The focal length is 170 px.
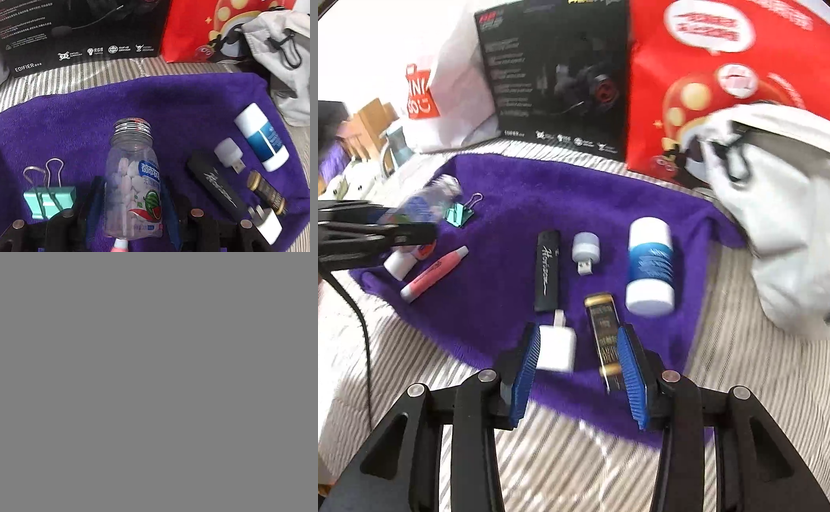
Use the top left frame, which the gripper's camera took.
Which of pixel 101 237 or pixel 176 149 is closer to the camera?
pixel 101 237

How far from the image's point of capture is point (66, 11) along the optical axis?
130 millimetres

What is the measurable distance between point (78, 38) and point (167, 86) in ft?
0.39

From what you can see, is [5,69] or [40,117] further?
[5,69]

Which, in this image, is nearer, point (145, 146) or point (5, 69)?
point (145, 146)

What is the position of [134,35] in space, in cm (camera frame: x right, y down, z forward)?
(-2.2, -11.3, 19.0)

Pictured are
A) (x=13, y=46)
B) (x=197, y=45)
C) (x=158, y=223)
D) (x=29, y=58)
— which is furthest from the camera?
(x=197, y=45)

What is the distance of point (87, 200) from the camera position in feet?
0.27

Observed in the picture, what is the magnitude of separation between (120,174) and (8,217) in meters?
0.11

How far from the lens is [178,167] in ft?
0.50

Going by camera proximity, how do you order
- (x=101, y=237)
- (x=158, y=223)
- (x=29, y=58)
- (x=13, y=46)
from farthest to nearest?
(x=29, y=58), (x=13, y=46), (x=101, y=237), (x=158, y=223)

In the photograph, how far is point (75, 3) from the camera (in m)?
0.13

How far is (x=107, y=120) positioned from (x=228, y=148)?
0.383 ft

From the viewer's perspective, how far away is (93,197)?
8.5 cm

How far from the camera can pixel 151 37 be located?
0.653 feet

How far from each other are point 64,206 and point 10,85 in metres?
0.19

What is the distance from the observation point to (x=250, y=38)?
171 mm

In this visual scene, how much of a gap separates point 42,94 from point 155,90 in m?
0.14

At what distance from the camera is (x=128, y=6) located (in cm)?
15.1

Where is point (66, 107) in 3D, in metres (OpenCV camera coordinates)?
(-0.074, -0.017, 0.128)

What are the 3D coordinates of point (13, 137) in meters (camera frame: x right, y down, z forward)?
(-0.125, 0.009, 0.111)

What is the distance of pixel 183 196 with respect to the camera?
0.09 m

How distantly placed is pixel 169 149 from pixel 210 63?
0.17m
